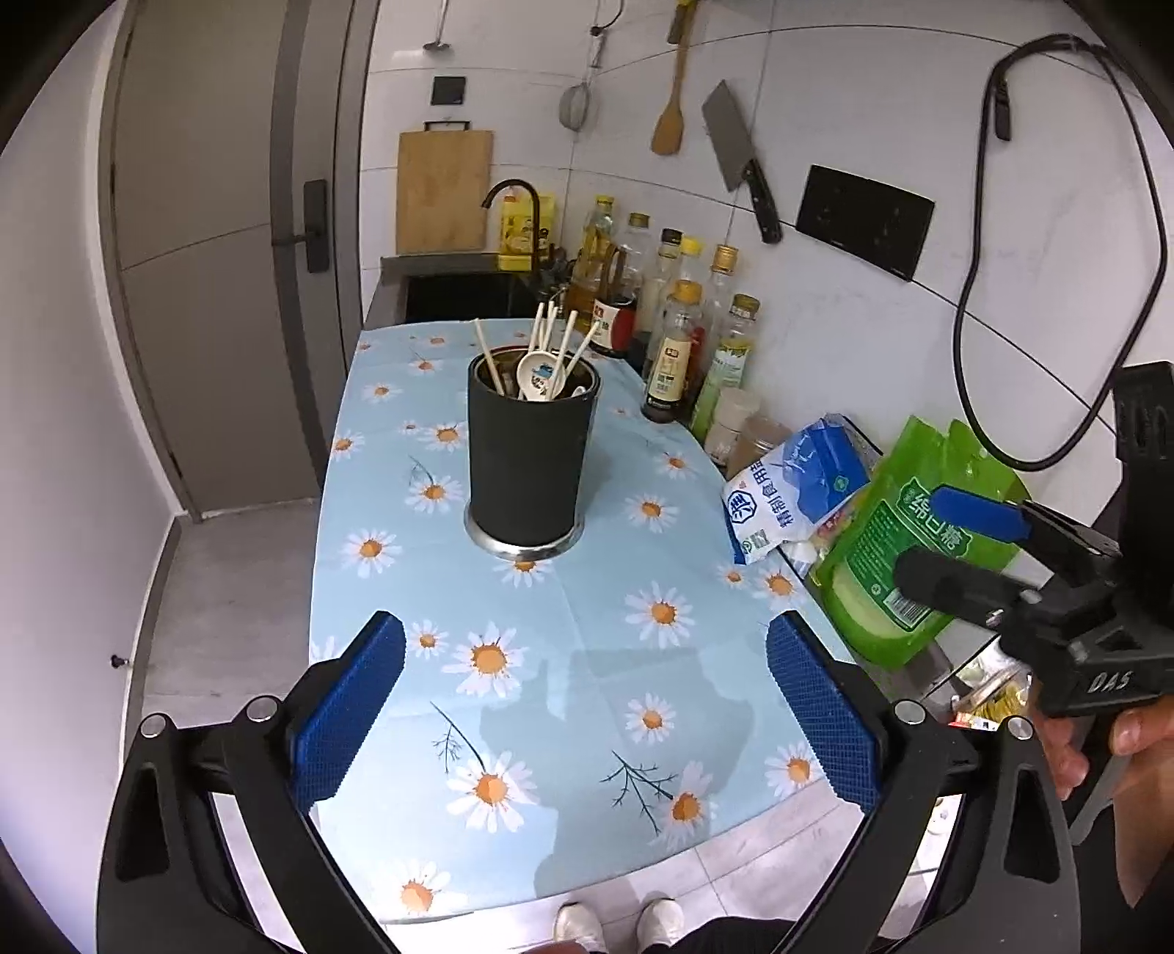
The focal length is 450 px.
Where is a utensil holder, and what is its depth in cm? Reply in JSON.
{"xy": [527, 448], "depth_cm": 34.3}
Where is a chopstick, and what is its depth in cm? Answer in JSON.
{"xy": [491, 359], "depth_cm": 36.4}
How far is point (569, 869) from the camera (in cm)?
21.7
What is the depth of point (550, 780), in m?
0.266
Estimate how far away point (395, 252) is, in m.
1.081
